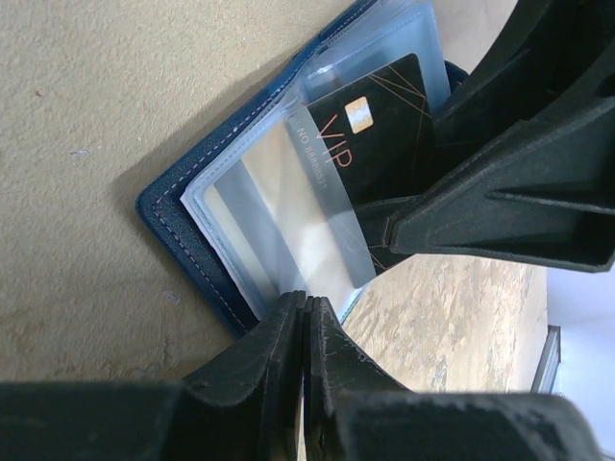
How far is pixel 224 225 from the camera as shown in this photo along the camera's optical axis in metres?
0.128

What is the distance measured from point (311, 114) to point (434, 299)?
174 mm

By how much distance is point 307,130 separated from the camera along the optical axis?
14.9 centimetres

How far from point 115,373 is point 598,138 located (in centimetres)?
16.2

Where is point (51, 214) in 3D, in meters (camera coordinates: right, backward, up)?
(-0.059, -0.098, 0.004)

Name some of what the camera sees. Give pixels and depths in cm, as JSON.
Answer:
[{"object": "black card", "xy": [383, 116], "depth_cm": 15.8}, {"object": "card holder", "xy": [164, 216], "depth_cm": 11.4}]

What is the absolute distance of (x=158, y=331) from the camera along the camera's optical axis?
12.1 cm

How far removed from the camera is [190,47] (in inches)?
4.79

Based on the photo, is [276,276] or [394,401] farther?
[276,276]

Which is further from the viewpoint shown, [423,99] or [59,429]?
[423,99]

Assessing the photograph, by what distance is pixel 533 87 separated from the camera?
0.167 m

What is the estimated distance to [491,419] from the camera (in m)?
0.030

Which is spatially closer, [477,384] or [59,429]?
[59,429]

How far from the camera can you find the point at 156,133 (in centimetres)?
11.6

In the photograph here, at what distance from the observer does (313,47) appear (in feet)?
0.512

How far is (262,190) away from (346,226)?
0.145 feet

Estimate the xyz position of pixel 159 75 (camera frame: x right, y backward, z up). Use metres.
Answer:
(-0.040, -0.115, 0.043)

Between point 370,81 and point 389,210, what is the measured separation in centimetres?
5.1
